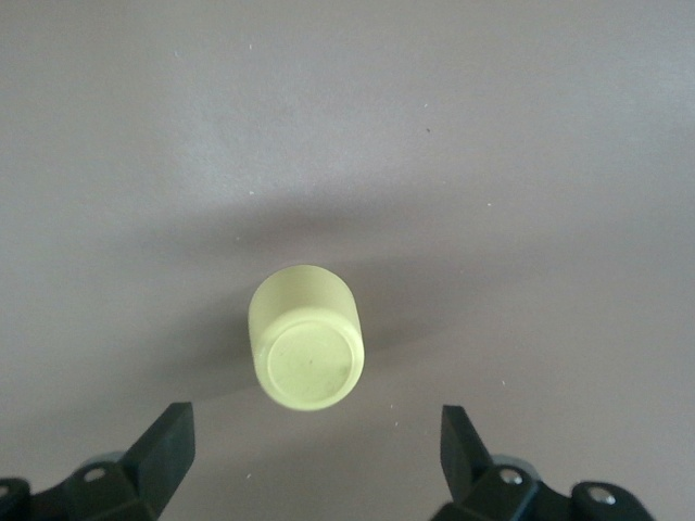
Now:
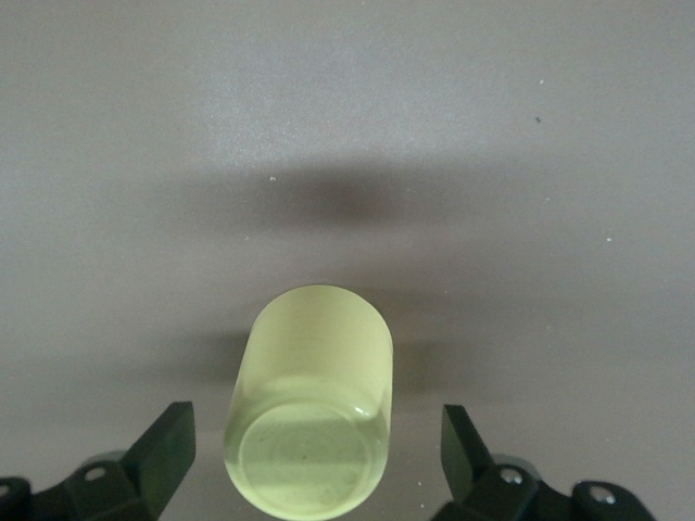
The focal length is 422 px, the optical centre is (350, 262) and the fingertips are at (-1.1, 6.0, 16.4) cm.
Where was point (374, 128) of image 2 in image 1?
[319, 148]
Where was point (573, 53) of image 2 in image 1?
[443, 84]
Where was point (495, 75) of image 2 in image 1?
[395, 104]
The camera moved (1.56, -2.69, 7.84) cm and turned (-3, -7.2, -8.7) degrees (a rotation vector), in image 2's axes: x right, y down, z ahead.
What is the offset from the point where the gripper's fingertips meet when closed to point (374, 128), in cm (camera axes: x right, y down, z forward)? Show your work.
Same point in image 1: (319, 148)
Lens distortion: small
Corrected for the turn = (319, 148) rotated by (3, 7.2, 8.7) degrees = (391, 124)
Shift in x = 391 - 374 = 17 px
Pixels from centre = 391 - 350 = 41 px
Depth = (focal length * move right - pixels from centre * move ahead) / shift = (422 * 1.56 - 41 * 7.84) / 17 = (658.32 - 321.44) / 17 = 336.88 / 17 = 19.8 cm
Right of the camera = (x - centre x) * depth / focal length = (374 - 350) * 19.8 / 422 = 1.1 cm
Down from the camera = (y - centre y) * depth / focal length = (128 - 262) * 19.8 / 422 = -6.3 cm
From the fingertips = (right, down, depth) - fingertips = (1.1, -6.3, 19.8) - (-1.1, 6.0, 16.4) = (2.2, -12.3, 3.4) cm
If I closed now, would that point be between the fingertips? no
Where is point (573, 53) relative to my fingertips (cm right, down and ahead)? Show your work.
Same point in image 1: (443, 84)
Lens distortion: small
Corrected for the turn = (443, 84) rotated by (3, 7.2, 8.7) degrees = (533, 71)
Shift in x = 533 - 573 = -40 px
Pixels from centre = 533 - 350 = 183 px
Depth = (focal length * move right - pixels from centre * move ahead) / shift = (422 * 1.56 - 183 * 7.84) / (-40) = (658.32 - 1434.72) / (-40) = -776.4 / (-40) = 19.4 cm
Right of the camera ≈ 10.5 cm
Down from the camera ≈ -9.8 cm
From the fingertips = (right, down, depth) - fingertips = (10.5, -9.8, 19.4) - (-1.1, 6.0, 16.4) = (11.6, -15.8, 3.0) cm
If I closed now, would that point be between the fingertips? no
